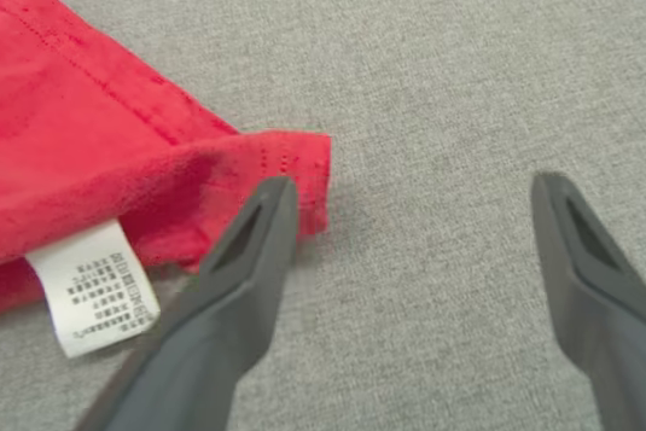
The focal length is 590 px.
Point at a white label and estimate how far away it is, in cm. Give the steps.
Location: (94, 281)
Edges: (74, 235), (115, 341)
Apparent size = sqrt((115 - 74)^2 + (341 - 235)^2) = 114 px
Real size: about 3.1 cm
Distance from the camera = focal length * real size / apparent size = 590 * 3.1 / 114 = 16.0 cm
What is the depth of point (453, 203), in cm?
18.1
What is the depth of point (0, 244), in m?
0.16
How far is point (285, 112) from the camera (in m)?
0.21
